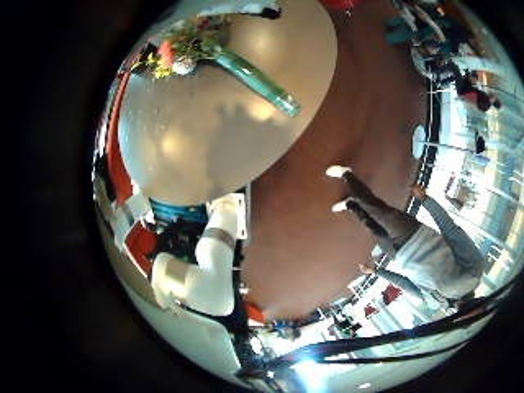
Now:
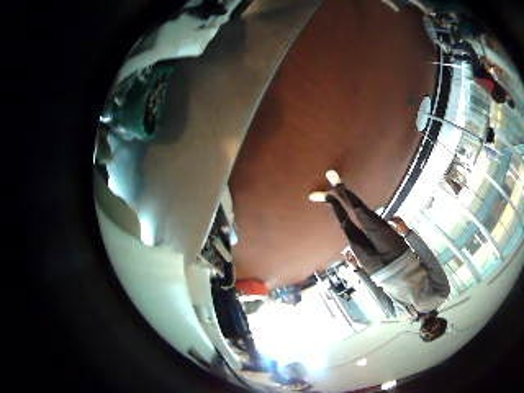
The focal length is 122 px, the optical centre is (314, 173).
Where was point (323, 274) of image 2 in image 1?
[327, 311]
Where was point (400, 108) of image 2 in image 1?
[395, 139]
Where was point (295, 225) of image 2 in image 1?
[303, 245]
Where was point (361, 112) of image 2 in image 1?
[360, 143]
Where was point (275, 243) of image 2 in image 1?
[281, 263]
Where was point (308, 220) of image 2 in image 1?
[315, 241]
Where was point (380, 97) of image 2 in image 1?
[376, 131]
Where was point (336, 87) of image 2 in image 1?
[340, 125]
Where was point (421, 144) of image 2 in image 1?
[420, 171]
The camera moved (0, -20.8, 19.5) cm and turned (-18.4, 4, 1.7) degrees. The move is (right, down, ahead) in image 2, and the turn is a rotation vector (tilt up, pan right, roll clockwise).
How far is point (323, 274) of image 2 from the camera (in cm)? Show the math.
In image 1: (327, 311)
Lens distortion: too large to triangulate
Depth by eye ≈ 376.3 cm
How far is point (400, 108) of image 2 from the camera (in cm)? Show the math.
In image 1: (395, 139)
Lens distortion: too large to triangulate
Depth by eye ≈ 116.1 cm
